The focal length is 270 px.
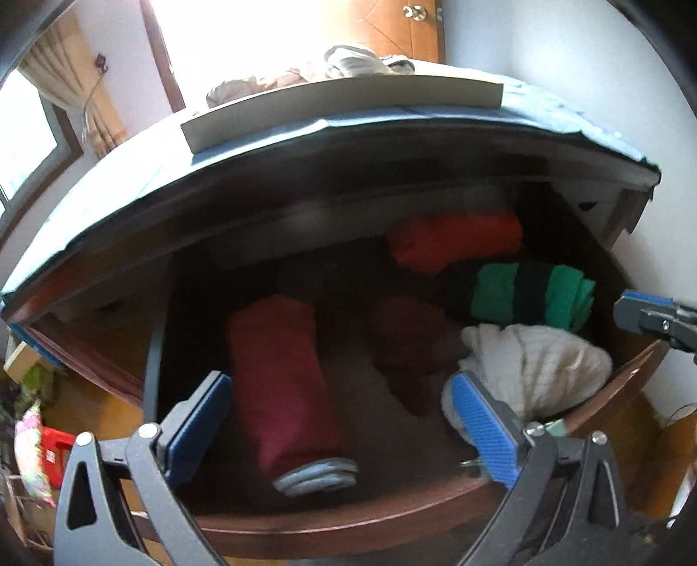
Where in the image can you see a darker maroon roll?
(409, 343)

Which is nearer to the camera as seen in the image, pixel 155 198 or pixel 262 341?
pixel 155 198

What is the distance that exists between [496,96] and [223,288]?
0.351 metres

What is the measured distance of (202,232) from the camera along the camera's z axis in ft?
0.545

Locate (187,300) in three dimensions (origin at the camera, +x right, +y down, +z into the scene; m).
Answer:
(-0.137, 0.002, 0.214)

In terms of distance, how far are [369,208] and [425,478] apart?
0.799ft

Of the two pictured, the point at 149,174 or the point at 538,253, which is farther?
the point at 538,253

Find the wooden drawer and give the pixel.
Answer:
(348, 520)

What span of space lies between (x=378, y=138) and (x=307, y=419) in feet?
0.587

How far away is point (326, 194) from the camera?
0.542 ft

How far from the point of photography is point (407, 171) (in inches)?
6.38

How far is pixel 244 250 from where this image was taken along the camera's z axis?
27.6cm

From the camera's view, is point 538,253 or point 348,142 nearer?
point 348,142

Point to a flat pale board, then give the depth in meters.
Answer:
(340, 104), 0.172 meters

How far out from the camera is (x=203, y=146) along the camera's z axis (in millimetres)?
170

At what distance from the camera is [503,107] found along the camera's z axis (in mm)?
188

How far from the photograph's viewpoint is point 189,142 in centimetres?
16.3

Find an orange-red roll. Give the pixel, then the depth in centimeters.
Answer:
(453, 240), 24.2 centimeters

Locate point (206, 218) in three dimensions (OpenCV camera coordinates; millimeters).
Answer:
(-89, -53, 159)

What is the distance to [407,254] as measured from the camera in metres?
0.246

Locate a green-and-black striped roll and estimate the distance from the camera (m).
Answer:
(531, 296), 0.198 m

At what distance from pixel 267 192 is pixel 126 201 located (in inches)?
4.45
